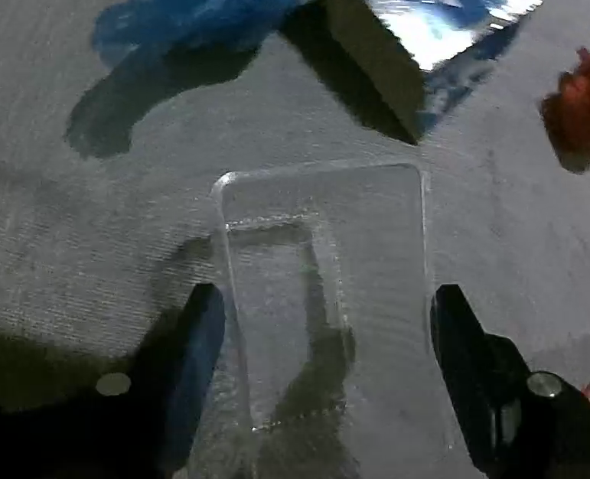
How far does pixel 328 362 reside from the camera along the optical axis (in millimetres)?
159

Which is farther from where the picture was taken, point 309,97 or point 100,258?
point 309,97

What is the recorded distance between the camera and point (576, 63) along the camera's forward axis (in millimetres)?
212

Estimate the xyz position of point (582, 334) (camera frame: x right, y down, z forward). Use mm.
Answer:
(136, 50, 192)

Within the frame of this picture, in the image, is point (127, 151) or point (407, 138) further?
point (407, 138)

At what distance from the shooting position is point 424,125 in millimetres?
173

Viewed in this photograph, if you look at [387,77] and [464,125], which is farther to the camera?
[464,125]

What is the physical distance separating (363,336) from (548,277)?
9.4 centimetres

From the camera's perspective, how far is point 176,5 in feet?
0.372

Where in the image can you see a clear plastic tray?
(300,322)

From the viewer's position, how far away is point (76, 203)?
0.141 metres

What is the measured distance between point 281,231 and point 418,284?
56 mm

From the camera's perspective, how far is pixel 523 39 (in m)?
0.202

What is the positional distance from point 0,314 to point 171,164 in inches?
3.07

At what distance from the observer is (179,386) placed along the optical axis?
8.6cm

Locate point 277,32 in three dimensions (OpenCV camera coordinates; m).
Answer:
(-0.007, -0.078, 0.166)

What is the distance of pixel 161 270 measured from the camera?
147 mm

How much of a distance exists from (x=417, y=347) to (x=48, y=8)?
0.614 feet
